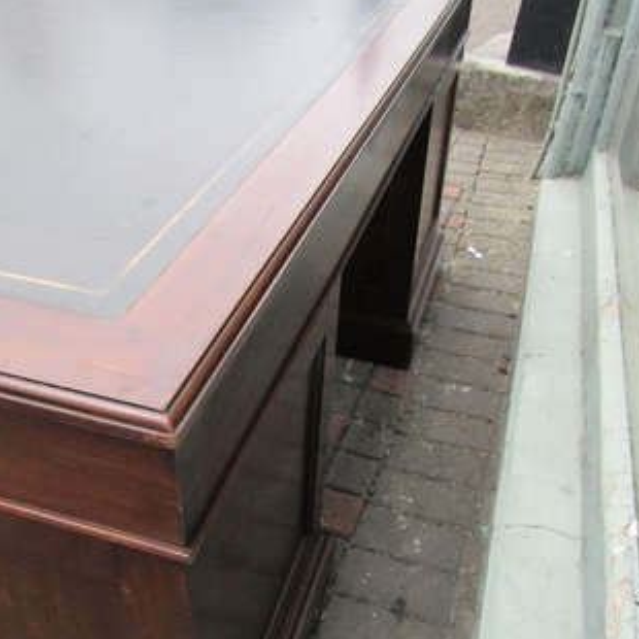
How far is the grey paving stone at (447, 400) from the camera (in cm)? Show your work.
Edge pixels: (401, 377), (506, 400)
True size ≈ 35.5 cm
Size in the image = sqrt((506 - 401)^2 + (400 - 377)^2) = 107 px
Focal length ≈ 790 px
Depth = focal length * true size / size in the image = 790 * 35.5 / 107 = 262.1 cm
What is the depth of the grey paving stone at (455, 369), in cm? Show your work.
Edge pixels: (415, 362), (509, 379)
True size ≈ 32.9 cm
Size in the image = sqrt((509 - 415)^2 + (379 - 362)^2) = 96 px
Depth = focal length * true size / size in the image = 790 * 32.9 / 96 = 270.7 cm
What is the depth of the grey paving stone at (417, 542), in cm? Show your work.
Edge pixels: (358, 525), (463, 555)
True size ≈ 29.0 cm
Size in the image = sqrt((463 - 358)^2 + (555 - 525)^2) = 109 px
Depth = focal length * true size / size in the image = 790 * 29.0 / 109 = 210.2 cm
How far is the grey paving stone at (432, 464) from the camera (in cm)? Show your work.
Edge pixels: (390, 450), (490, 467)
True size ≈ 30.0 cm
Size in the image = sqrt((490 - 390)^2 + (467 - 450)^2) = 101 px
Depth = focal length * true size / size in the image = 790 * 30.0 / 101 = 234.7 cm
